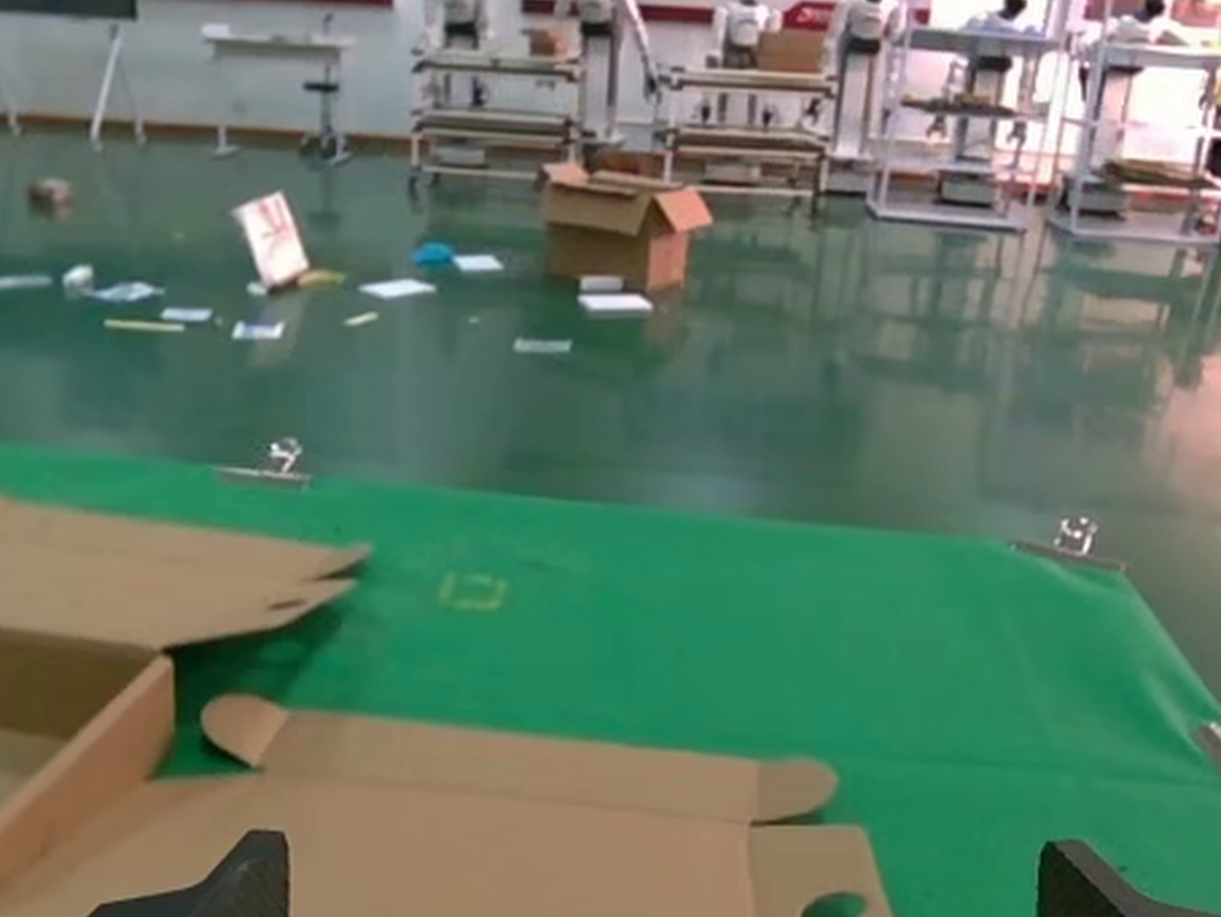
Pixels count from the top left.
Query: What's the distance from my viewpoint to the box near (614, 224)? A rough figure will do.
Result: 4.2 m
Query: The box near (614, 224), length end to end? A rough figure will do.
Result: 0.6 m
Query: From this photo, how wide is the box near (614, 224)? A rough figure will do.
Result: 0.4 m
